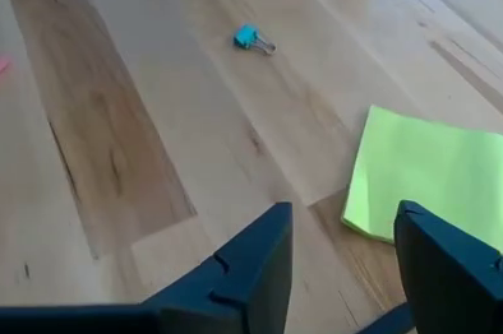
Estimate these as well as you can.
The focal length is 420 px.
<question>The binder clip located at column 249, row 40 - right of the hand or not? True or false?</question>
<answer>False.</answer>
<question>Check the wrist cam and decide if the hand goes up or down to aim at the binder clip located at column 249, row 40.</question>
<answer>Up.</answer>
<question>After going 20 cm forward, am I still short of the binder clip located at column 249, row 40? True or false?</question>
<answer>False.</answer>
